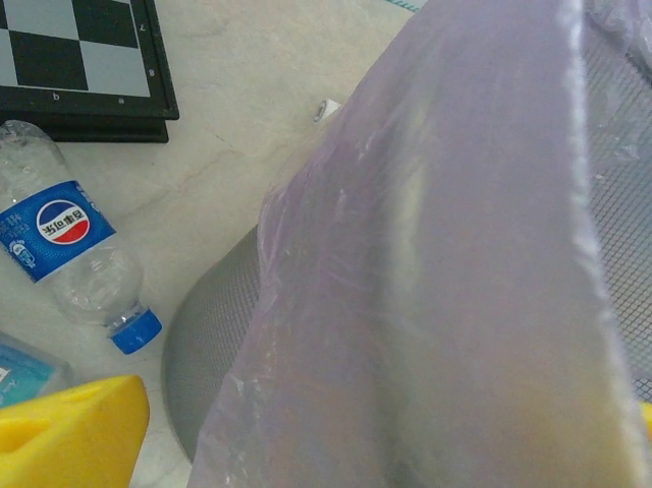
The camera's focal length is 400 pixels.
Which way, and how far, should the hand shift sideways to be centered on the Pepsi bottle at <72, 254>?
left: 0.147 m
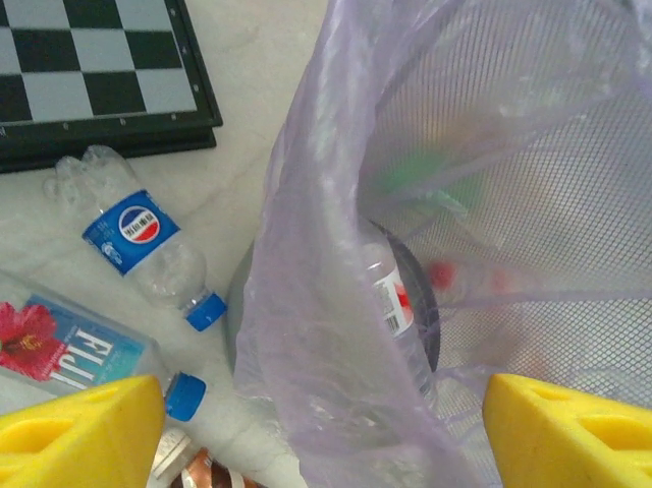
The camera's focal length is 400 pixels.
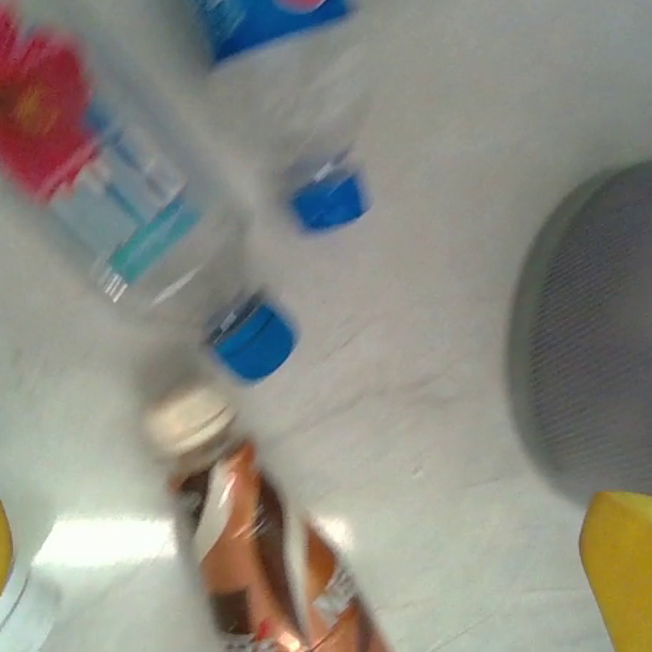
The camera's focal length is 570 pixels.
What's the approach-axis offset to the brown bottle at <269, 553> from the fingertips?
0.077 m
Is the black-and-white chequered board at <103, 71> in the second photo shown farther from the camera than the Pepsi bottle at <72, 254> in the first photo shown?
yep
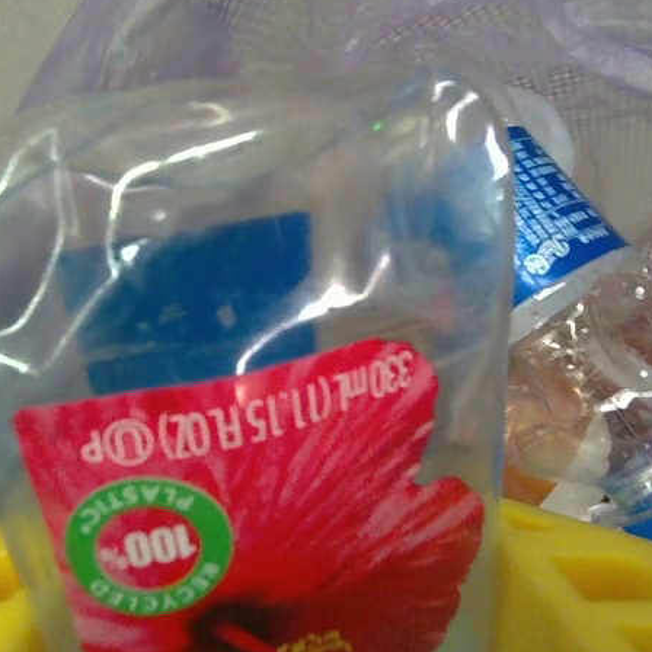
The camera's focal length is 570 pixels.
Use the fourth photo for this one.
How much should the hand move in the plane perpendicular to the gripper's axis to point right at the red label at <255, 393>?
left: 0.004 m, up: 0.041 m
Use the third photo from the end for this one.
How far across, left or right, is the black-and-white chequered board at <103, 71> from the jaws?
left: 0.175 m
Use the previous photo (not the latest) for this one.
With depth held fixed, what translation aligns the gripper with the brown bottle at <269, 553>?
left: 0.008 m, down: 0.097 m
